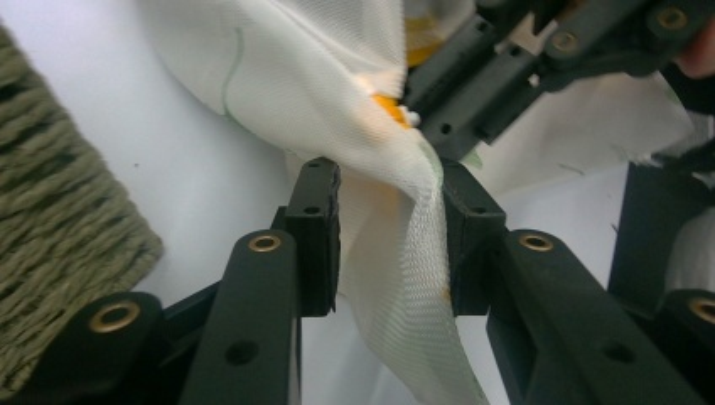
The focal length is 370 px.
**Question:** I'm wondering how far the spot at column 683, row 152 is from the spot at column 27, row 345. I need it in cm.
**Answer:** 32.3

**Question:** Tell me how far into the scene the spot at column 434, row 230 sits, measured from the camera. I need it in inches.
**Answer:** 3.2

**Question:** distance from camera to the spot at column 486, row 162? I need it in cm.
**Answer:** 19.5

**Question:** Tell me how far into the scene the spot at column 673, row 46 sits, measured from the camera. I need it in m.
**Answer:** 0.091

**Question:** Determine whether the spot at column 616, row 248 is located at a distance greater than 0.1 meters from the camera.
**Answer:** yes

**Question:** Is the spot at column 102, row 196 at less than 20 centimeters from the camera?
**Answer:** yes

